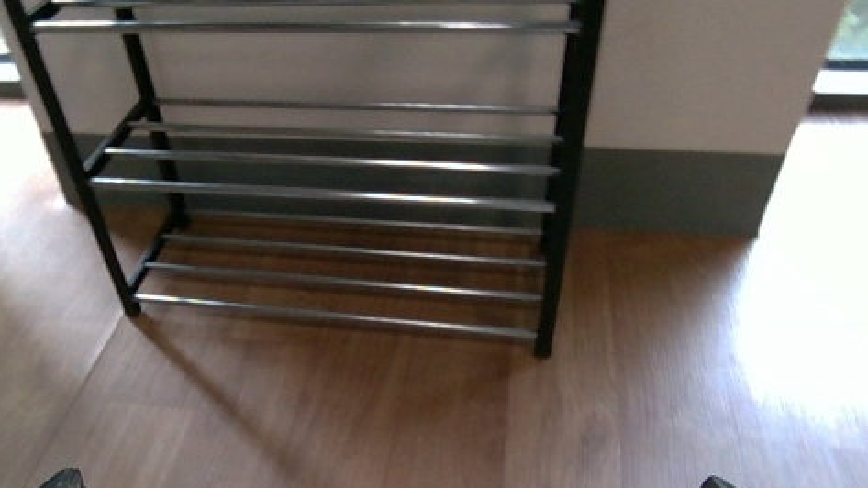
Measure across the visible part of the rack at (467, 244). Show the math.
True size ≈ 51.2 cm
Edge pixels: (50, 119), (586, 119)
Size in pixels = 586 - 50 = 536 px
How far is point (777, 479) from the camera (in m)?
0.643
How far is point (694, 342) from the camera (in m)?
0.766
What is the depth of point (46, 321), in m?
0.869
